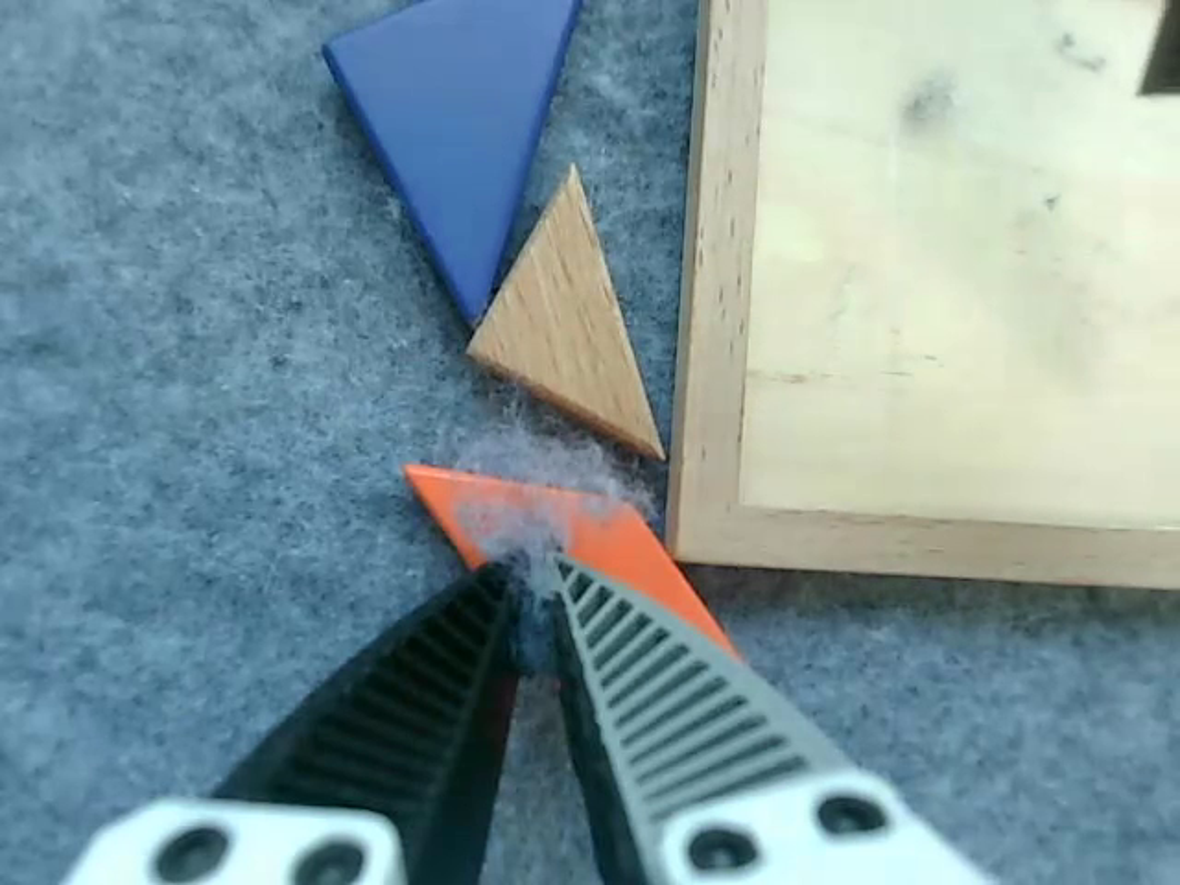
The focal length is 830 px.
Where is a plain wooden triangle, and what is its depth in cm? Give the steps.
Location: (563, 342)
Edge pixels: (470, 357), (620, 311)
Apparent size = sqrt((620 - 470)^2 + (357 - 311)^2) = 157 px
Actual size ≈ 2.4 cm
Depth = focal length * actual size / apparent size = 830 * 2.4 / 157 = 12.7 cm
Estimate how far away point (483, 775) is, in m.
0.101
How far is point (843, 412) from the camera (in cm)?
13.7
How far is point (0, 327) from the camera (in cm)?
12.3
